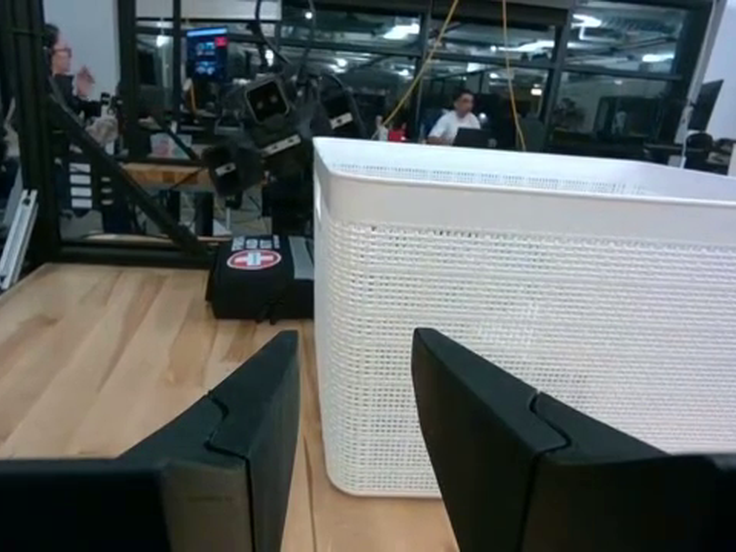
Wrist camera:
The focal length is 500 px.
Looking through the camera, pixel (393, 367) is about 25.7 cm away.
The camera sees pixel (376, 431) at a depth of 27.6 cm.
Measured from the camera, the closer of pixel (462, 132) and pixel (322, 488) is pixel (322, 488).
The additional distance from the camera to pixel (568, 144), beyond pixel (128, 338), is 434.1 cm.
